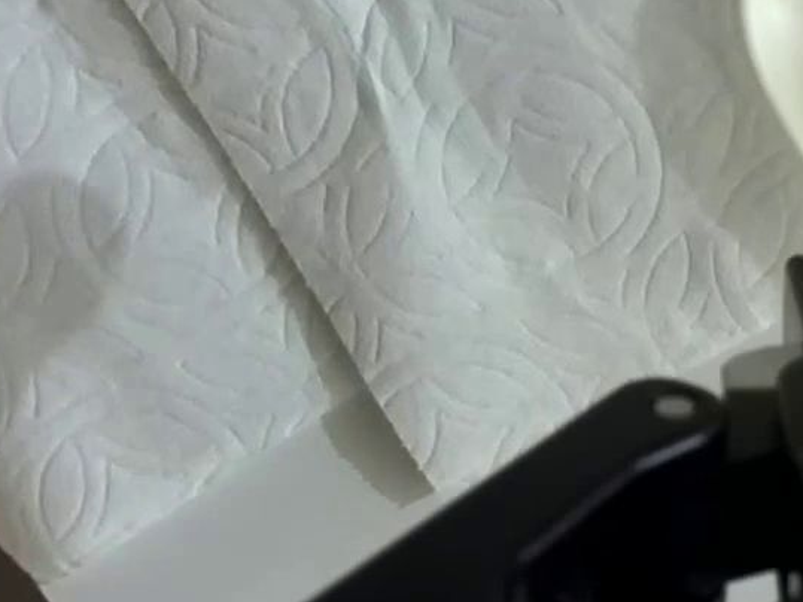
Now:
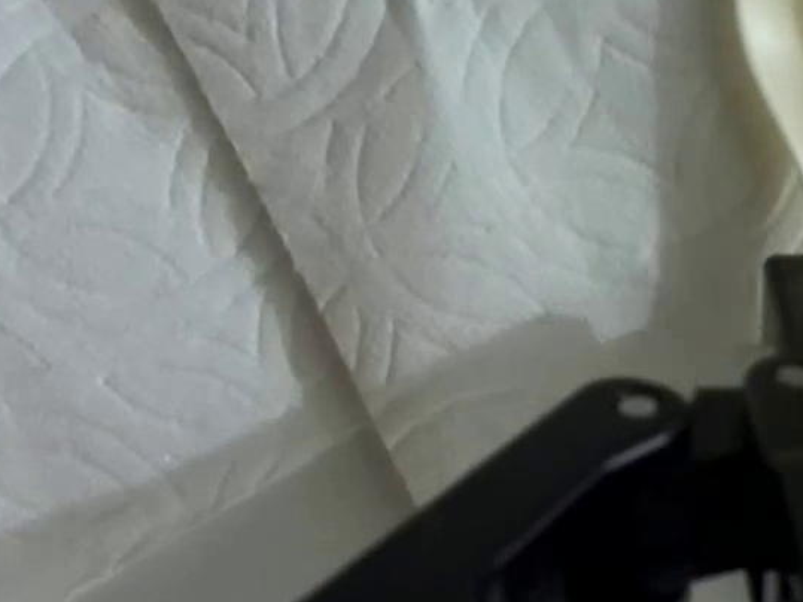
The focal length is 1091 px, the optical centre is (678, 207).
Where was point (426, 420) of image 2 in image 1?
[406, 385]
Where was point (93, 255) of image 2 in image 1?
[166, 280]
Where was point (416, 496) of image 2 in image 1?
[401, 435]
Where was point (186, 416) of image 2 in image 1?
[239, 386]
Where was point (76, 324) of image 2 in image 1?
[159, 327]
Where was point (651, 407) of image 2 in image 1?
on the gripper
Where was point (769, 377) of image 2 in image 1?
on the gripper
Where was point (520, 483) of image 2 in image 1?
on the gripper
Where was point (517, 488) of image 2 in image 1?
on the gripper
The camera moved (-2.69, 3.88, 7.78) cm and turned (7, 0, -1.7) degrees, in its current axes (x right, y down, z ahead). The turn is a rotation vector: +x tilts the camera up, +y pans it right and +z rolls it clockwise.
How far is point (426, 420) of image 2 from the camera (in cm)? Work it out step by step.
Match in image 1: (406, 385)
Lens distortion: small
Corrected for the turn = (406, 385) rotated by (-7, 0, 1.7) degrees = (391, 517)
Shift in y = 517 − 420 = 97 px
Pixels from centre = 517 − 207 = 310 px
Depth = (focal length × move down − pixels from centre × move ahead) ÷ shift = (1091 × 3.88 − 310 × 7.78) ÷ 97 = (4233.08 − 2411.8) ÷ 97 = 1821.28 ÷ 97 = 18.8 cm
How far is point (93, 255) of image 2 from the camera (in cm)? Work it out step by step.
Match in image 1: (166, 280)
Lens distortion: small
Corrected for the turn = (166, 280) rotated by (-7, 0, 1.7) degrees = (154, 400)
Shift in y = 400 − 255 = 145 px
Pixels from centre = 400 − 207 = 193 px
Depth = (focal length × move down − pixels from centre × move ahead) ÷ shift = (1091 × 3.88 − 193 × 7.78) ÷ 145 = (4233.08 − 1501.54) ÷ 145 = 2731.54 ÷ 145 = 18.8 cm
